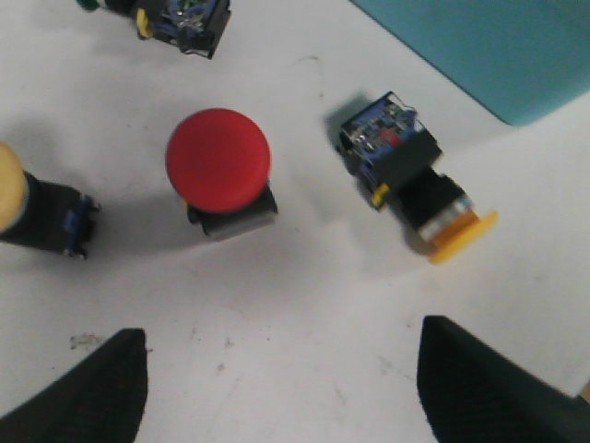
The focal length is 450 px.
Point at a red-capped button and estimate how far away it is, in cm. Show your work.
Location: (218, 156)
Endpoints: (166, 161), (270, 161)
Apparent span = 270 − 166 = 104 px
Real span ≈ 3.8 cm
Distance = focal length × real span ÷ apparent span = 450 × 3.8 ÷ 104 = 16.4 cm
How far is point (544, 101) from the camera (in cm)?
21.7
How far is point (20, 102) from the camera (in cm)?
24.7
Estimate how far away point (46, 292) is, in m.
0.23
